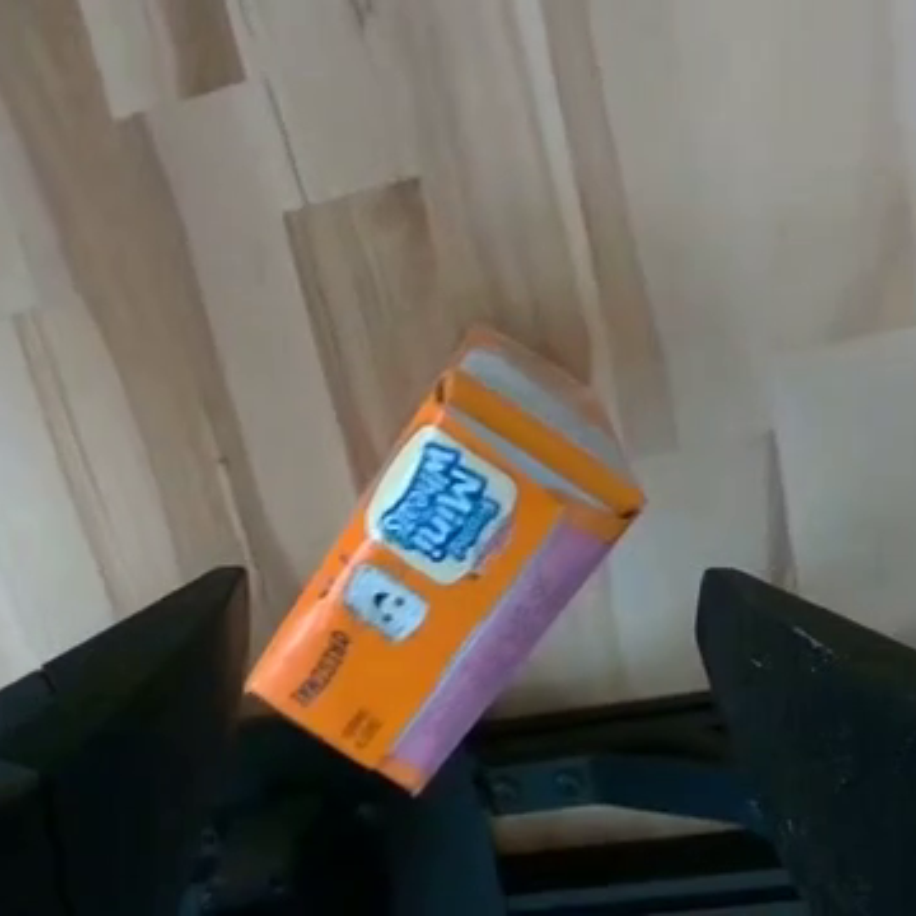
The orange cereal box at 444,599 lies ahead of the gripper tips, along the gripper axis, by 2.9cm.
